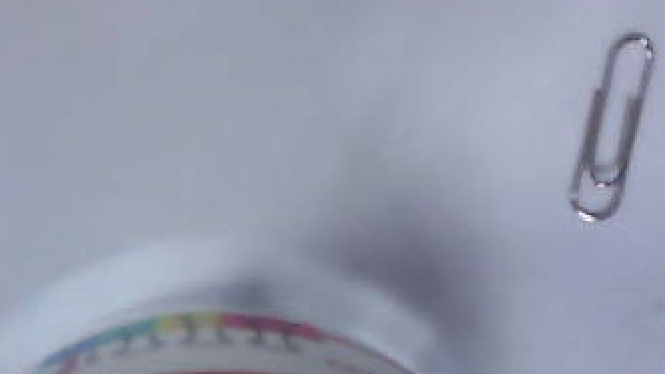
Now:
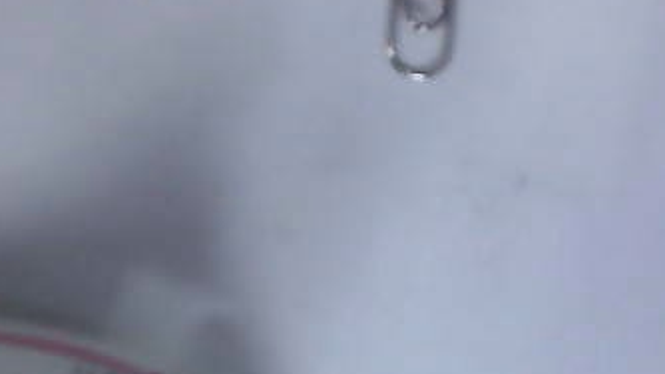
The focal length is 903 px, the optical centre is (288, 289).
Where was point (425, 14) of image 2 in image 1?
[604, 175]
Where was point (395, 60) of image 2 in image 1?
[576, 204]
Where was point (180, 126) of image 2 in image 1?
[410, 233]
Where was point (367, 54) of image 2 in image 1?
[556, 199]
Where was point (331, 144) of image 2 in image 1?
[519, 260]
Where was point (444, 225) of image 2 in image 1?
[595, 332]
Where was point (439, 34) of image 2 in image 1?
[612, 190]
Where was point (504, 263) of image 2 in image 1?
[638, 368]
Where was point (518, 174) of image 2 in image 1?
[658, 301]
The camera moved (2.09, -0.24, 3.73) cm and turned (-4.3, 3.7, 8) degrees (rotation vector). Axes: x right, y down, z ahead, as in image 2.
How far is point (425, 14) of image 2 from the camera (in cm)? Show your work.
Same point in image 1: (604, 175)
Lens distortion: small
Without the rotation = (604, 175) rotated by (4.3, -3.7, -8) degrees = (521, 70)
Parallax in x = 521 - 425 = 96 px
Pixels from centre = 521 - 288 = 233 px
Depth = (focal length * move right - pixels from centre * move ahead) / parallax = (903 * 2.09 - 233 * 3.73) / 96 = (1887.27 - 869.09) / 96 = 1018.18 / 96 = 10.6 cm
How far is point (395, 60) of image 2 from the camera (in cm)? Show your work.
Same point in image 1: (576, 204)
Lens distortion: small
Without the rotation = (576, 204) rotated by (4.3, -3.7, -8) degrees = (497, 102)
Parallax in x = 497 - 395 = 102 px
Pixels from centre = 497 - 288 = 209 px
Depth = (focal length * move right - pixels from centre * move ahead) / parallax = (903 * 2.09 - 209 * 3.73) / 102 = (1887.27 - 779.57) / 102 = 1107.7 / 102 = 10.9 cm
